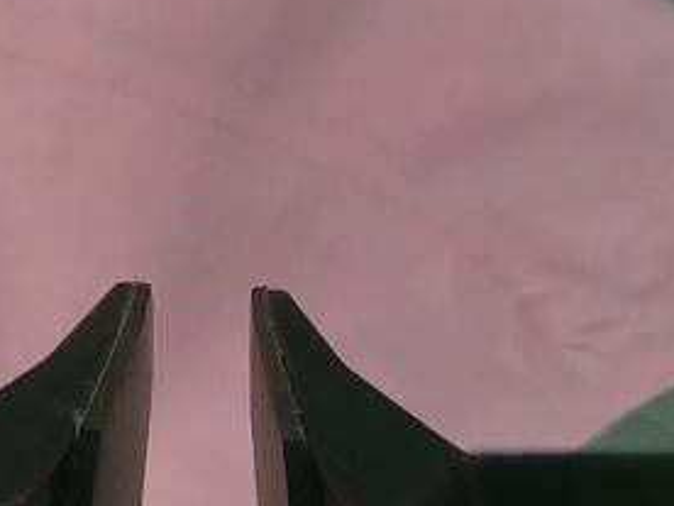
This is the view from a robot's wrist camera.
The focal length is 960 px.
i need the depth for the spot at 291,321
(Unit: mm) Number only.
127
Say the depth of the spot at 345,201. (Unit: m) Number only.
0.200
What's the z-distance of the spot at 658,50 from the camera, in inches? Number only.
8.1
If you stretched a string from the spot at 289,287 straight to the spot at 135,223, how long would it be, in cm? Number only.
3.5
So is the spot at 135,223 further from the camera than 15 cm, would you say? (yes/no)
yes
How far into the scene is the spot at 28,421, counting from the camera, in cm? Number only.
8.8
